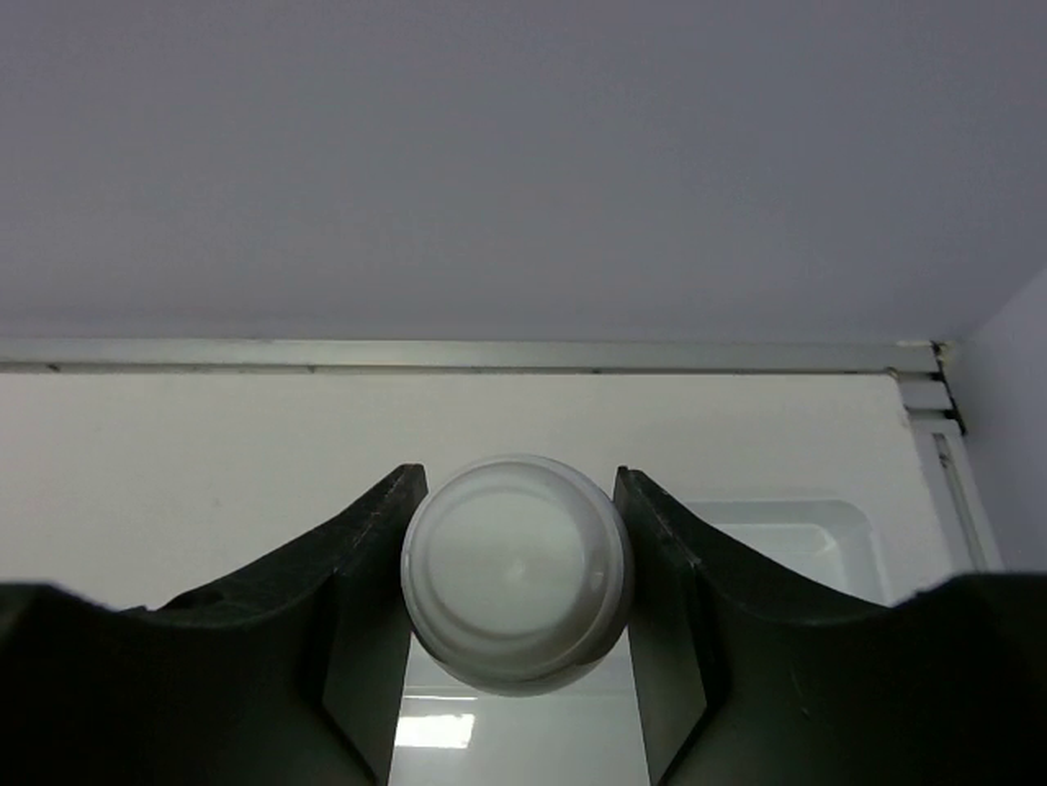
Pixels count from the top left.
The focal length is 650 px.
Does the white bottle near x=517, y=570 or the white tray near x=786, y=533 sit farther from the camera? Use a full sentence.

Depth comparison of the white bottle near x=517, y=570 and the white tray near x=786, y=533: the farther is the white tray.

Ignore everything else; how wide is the white bottle near x=517, y=570 (cm)? A rough figure will do. Use a full sentence.

The estimated width of the white bottle near x=517, y=570 is 4cm.

Please estimate how far the white bottle near x=517, y=570 lies from the white tray near x=786, y=533. Report lengths in cm. A rough figure will do. Use a full sentence.

Measured in 3D, the distance from the white bottle near x=517, y=570 to the white tray near x=786, y=533 is 33cm.

